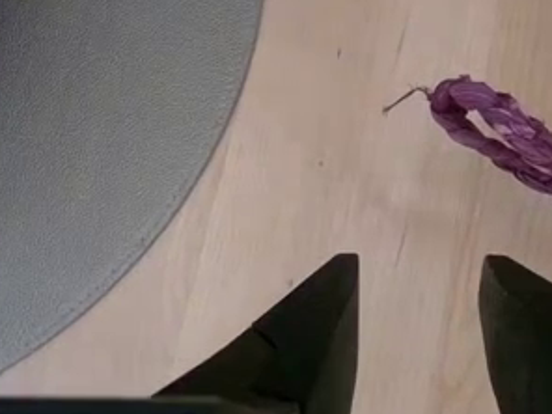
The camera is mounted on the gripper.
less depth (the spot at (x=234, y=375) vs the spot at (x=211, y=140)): the spot at (x=234, y=375)
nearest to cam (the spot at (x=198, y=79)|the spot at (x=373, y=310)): the spot at (x=373, y=310)
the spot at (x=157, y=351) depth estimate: 0.239 meters
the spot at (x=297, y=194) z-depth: 0.253 meters
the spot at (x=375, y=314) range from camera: 0.235 meters
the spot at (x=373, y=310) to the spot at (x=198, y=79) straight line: 0.126 meters
